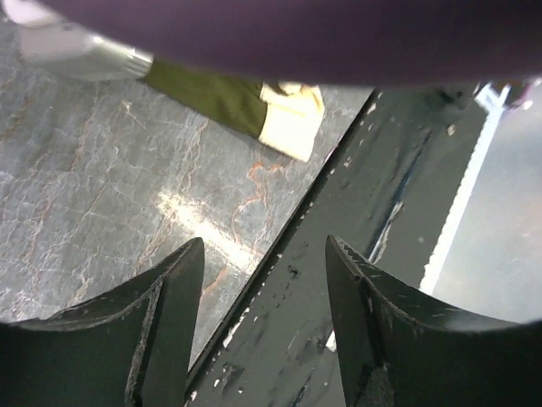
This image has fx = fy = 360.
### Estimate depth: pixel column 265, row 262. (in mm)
232 mm, roughly.

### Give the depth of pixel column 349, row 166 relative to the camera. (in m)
I'd say 0.273 m.

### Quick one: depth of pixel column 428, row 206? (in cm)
It's roughly 29.8 cm from the lens.

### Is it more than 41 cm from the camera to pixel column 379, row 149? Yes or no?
No.

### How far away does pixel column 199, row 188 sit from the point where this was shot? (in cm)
It's 22.0 cm away.

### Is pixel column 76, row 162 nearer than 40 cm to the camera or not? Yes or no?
Yes.

